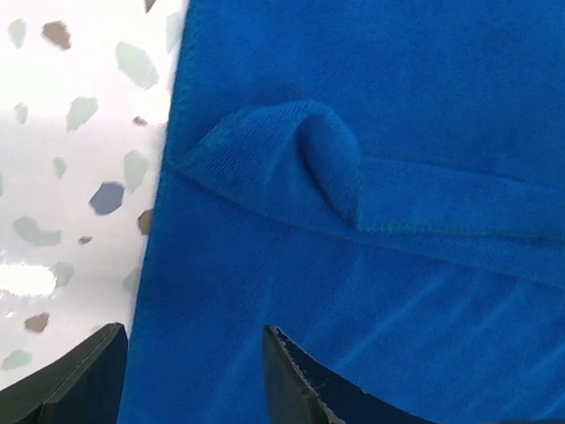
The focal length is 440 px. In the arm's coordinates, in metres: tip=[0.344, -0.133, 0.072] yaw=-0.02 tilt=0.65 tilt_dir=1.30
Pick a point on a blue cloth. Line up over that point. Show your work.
Blue cloth: at (364, 197)
Going straight down, the gripper lands at: (174, 287)
Error right in the image ≈ 0.089 m
Error up in the image ≈ 0.041 m
Image right, in the arm's axes = (cos(yaw), sin(yaw)) = (cos(-0.02), sin(-0.02)) = (1.000, -0.020)
Image up, in the arm's axes = (-sin(yaw), cos(yaw)) = (0.020, 1.000)
Move = error right × image right + error up × image up = 0.089 × (1.000, -0.020) + 0.041 × (0.020, 1.000) = (0.090, 0.039) m
New position = tip + move = (0.344, -0.133) + (0.090, 0.039) = (0.434, -0.094) m
Length of the move = √(0.090² + 0.039²) = 0.098 m
Lined up to begin with (within 0.02 m)? 0.098 ≥ 0.02, so no
